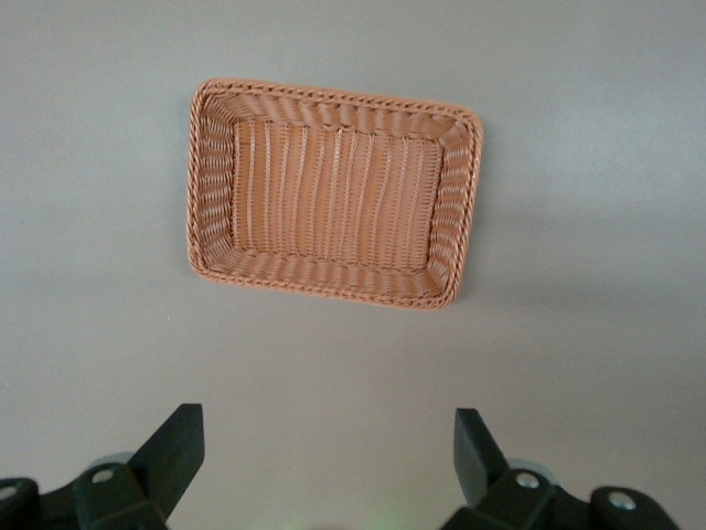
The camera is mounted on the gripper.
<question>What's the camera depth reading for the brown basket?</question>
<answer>Approximately 0.556 metres</answer>
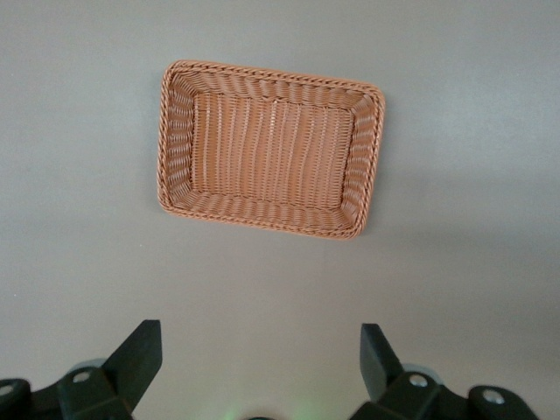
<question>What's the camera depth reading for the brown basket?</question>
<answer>Approximately 0.575 metres</answer>
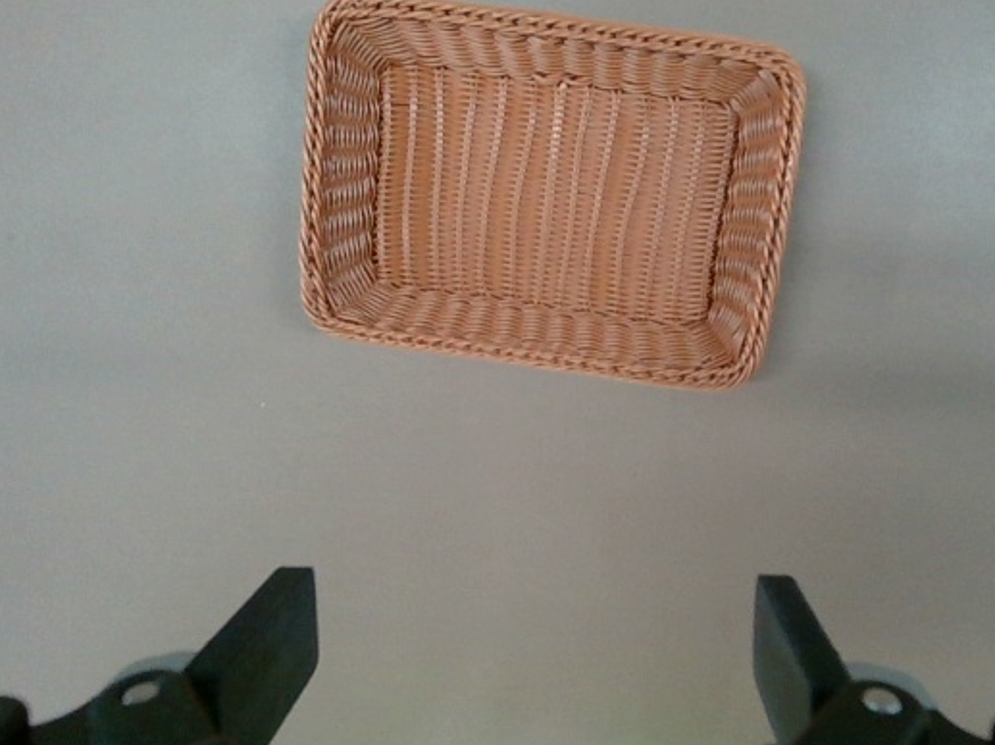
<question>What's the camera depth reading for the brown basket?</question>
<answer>Approximately 0.571 metres</answer>
